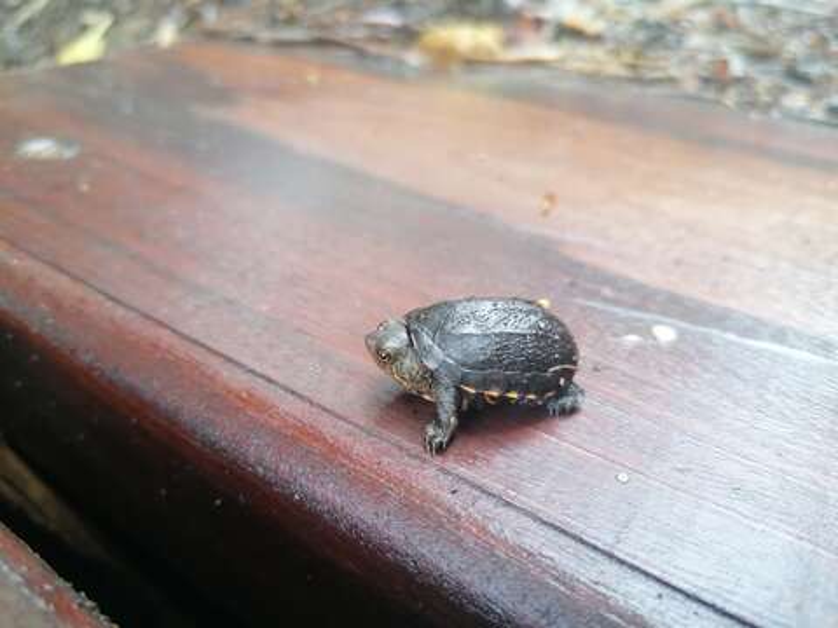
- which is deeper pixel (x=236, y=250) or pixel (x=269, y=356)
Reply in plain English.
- Of pixel (x=236, y=250) and pixel (x=269, y=356), the more remote from the camera is pixel (x=236, y=250).
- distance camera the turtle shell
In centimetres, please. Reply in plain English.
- The turtle shell appears at a camera distance of 17.3 centimeters.
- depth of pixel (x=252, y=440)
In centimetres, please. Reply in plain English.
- From where the picture was taken, pixel (x=252, y=440) is about 15.5 centimeters away.
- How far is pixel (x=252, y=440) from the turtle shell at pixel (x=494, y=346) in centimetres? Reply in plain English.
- Going straight from pixel (x=252, y=440) to the turtle shell at pixel (x=494, y=346) covers 4.0 centimeters.
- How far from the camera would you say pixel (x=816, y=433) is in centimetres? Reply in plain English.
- The distance from the camera to pixel (x=816, y=433) is 16.3 centimeters.
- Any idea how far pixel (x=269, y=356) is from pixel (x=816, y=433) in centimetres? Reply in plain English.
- As the crow flies, pixel (x=269, y=356) to pixel (x=816, y=433) is 8.0 centimeters.
